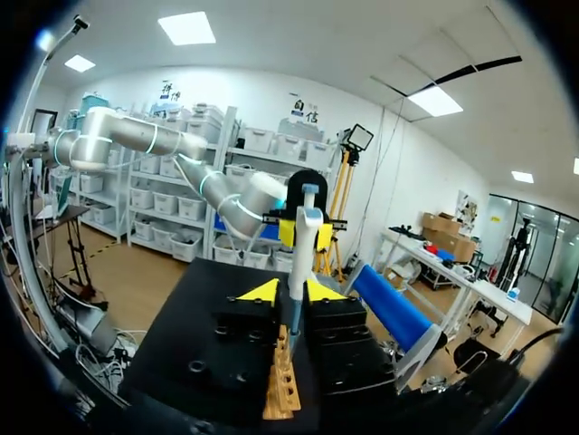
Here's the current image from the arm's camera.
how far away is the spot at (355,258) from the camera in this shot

9.0 ft

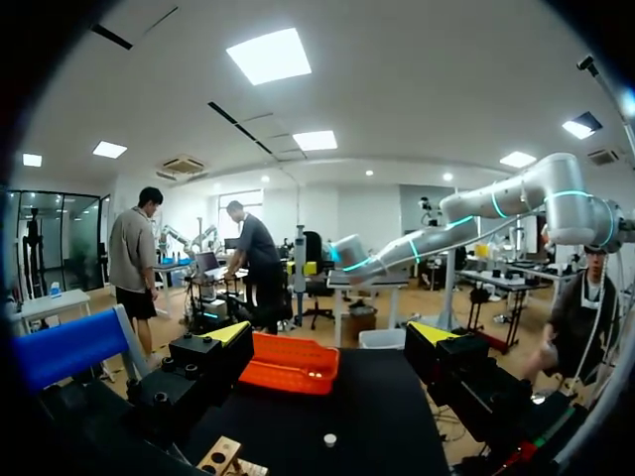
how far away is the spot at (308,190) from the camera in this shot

17.5 ft

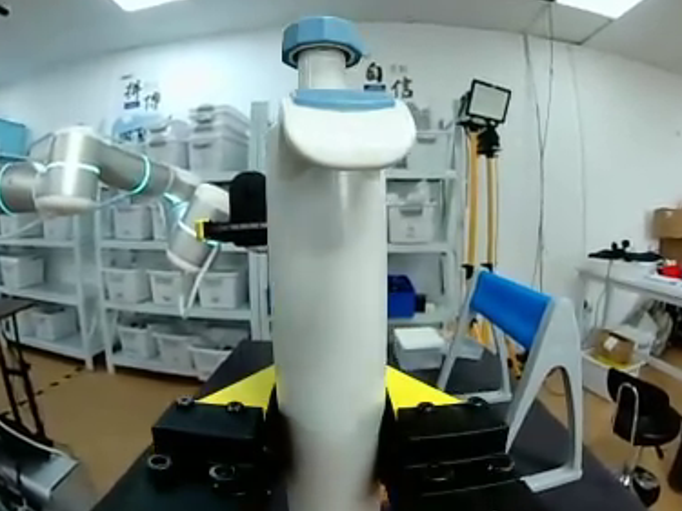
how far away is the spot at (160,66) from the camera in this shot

8.6 ft

